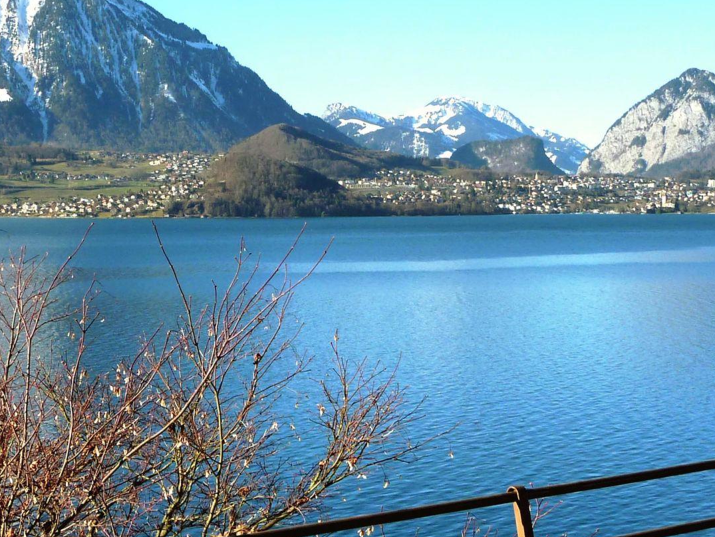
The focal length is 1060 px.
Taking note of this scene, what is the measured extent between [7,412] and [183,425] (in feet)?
5.73

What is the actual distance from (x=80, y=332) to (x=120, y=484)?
3412mm

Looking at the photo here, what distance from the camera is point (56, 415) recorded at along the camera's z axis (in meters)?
13.7

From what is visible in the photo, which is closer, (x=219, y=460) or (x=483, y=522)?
(x=219, y=460)

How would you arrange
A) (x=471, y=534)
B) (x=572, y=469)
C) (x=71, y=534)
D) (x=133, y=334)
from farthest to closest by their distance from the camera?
1. (x=133, y=334)
2. (x=572, y=469)
3. (x=471, y=534)
4. (x=71, y=534)

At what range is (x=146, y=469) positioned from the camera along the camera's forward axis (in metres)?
11.0

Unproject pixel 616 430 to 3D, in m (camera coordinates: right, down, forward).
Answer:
(9.23, 5.79, 38.82)

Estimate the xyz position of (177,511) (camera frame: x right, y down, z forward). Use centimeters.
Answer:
(-189, 255, 1116)

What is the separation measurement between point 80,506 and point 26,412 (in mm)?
984

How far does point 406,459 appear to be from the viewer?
111ft

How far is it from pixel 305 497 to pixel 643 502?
70.5 feet

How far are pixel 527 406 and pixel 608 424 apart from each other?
361 centimetres

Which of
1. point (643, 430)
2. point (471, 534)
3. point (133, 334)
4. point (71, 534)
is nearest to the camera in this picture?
point (71, 534)

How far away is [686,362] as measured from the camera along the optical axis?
179 feet

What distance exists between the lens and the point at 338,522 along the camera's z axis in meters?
4.88

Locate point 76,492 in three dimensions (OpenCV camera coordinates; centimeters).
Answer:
(-277, 220, 1041)

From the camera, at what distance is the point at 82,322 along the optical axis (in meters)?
11.8

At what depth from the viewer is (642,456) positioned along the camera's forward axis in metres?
35.2

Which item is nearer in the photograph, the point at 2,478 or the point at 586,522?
the point at 2,478

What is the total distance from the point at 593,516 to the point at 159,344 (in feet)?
90.9

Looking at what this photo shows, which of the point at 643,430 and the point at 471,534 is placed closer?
the point at 471,534

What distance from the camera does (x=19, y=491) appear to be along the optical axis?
980 centimetres

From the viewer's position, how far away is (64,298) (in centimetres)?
3967
